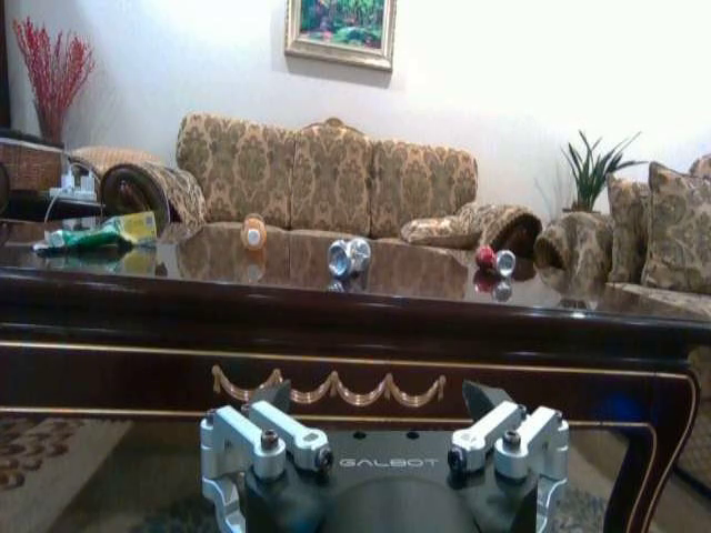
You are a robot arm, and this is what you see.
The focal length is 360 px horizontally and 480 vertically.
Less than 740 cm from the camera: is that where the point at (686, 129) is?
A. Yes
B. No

A.

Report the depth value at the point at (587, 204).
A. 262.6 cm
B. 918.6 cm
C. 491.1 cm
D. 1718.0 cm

A.

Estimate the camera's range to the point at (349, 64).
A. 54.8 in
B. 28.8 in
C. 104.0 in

C.

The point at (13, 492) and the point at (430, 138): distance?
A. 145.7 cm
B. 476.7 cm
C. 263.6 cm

C.

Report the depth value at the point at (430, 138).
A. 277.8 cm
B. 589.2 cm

A.

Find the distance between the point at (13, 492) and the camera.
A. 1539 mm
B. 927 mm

B.

